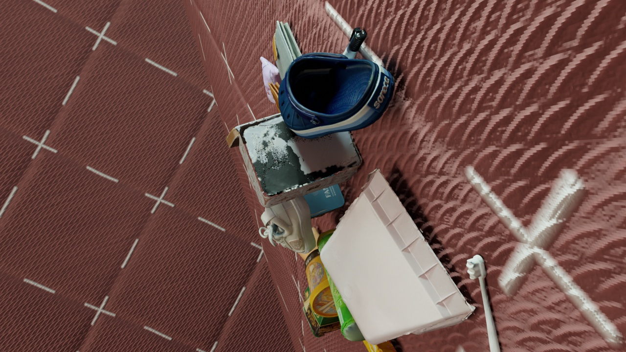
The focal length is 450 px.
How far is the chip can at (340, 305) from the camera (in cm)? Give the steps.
Edge pixels: (324, 231), (354, 341)
True size across the line of sight: about 21.4 cm
Size in the image = sqrt((354 - 324)^2 + (341 - 231)^2) = 114 px
Distance from the camera = focal length * true size / size in the image = 450 * 21.4 / 114 = 84.5 cm
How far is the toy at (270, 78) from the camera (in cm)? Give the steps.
Edge pixels: (265, 58), (272, 103)
True size across the line of sight: about 10.7 cm
Size in the image = sqrt((272 - 265)^2 + (103 - 58)^2) = 46 px
Distance from the camera = focal length * true size / size in the image = 450 * 10.7 / 46 = 104.7 cm
